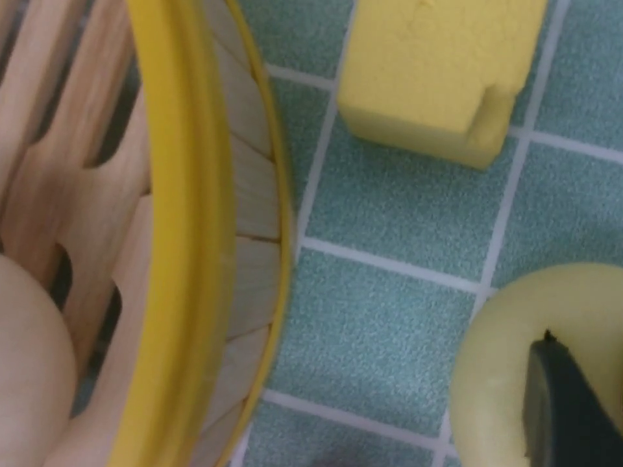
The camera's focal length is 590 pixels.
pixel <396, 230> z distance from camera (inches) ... 5.5
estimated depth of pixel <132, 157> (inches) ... 5.6
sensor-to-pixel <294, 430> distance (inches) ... 5.9
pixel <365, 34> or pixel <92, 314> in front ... pixel <365, 34>
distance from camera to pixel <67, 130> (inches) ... 5.9
